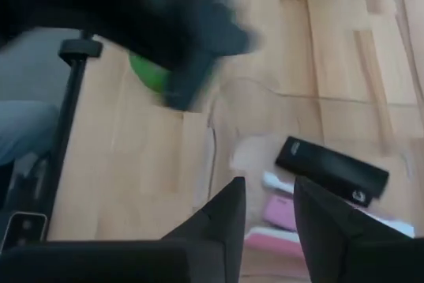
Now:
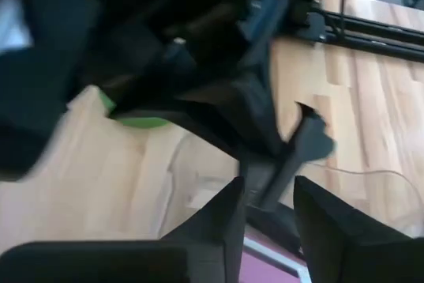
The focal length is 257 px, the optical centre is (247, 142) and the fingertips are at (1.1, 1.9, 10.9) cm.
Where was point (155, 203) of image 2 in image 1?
[201, 162]
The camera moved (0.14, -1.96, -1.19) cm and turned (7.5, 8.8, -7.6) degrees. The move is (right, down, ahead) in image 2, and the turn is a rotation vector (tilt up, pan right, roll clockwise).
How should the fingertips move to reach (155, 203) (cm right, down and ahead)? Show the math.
In image 1: (201, 162)
Lens distortion: small, but the point shifts too little to triangulate reliably
Depth ≈ 31.6 cm
Right of the camera = (x - centre x) × depth / focal length = (155 - 247) × 31.6 / 257 = -11.3 cm
Down from the camera = (y - centre y) × depth / focal length = (203 - 142) × 31.6 / 257 = 7.5 cm
From the fingertips = (right, down, depth) - fingertips = (-11.3, 7.5, 31.6) - (1.1, 1.9, 10.9) = (-12.4, 5.6, 20.7) cm
Between the fingers? no
